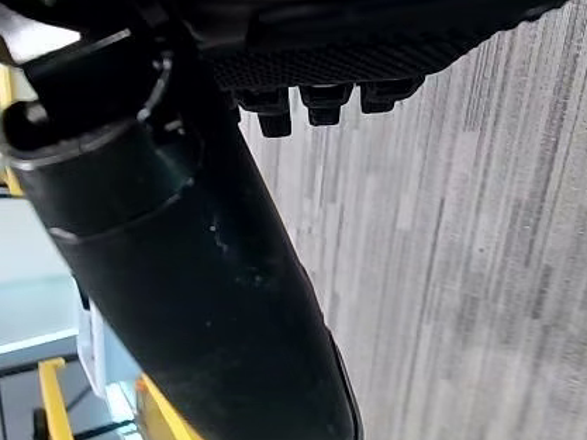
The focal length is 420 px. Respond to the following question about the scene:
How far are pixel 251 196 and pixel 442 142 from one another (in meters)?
0.718

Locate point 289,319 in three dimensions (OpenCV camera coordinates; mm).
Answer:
(-1, 17, 71)

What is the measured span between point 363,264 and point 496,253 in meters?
0.286

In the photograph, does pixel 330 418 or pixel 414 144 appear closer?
pixel 330 418

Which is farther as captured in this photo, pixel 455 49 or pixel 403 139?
pixel 403 139

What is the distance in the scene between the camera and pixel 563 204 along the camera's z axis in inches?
22.90

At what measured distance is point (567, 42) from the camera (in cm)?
56.9

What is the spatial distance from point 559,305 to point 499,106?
298mm

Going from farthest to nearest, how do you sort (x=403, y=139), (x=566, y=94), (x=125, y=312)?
1. (x=403, y=139)
2. (x=566, y=94)
3. (x=125, y=312)

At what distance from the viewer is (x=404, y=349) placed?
0.812m

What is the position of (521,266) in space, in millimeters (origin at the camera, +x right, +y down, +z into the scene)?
(332, 67, 630)

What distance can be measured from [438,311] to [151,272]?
0.757m

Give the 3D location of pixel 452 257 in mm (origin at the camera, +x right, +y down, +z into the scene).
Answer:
(266, 63, 720)

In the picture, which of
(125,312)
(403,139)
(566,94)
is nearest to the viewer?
(125,312)

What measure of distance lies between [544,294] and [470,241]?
0.130 m

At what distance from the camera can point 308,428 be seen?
0.080 metres

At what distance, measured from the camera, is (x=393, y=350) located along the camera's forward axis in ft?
2.739

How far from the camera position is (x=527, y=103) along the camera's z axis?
61.4cm

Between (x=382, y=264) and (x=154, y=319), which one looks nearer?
(x=154, y=319)

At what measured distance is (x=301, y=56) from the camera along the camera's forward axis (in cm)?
6.9

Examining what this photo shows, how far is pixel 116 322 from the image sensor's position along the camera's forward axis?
66 mm

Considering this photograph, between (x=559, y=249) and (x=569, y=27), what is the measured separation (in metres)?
0.289

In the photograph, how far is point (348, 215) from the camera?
0.923m
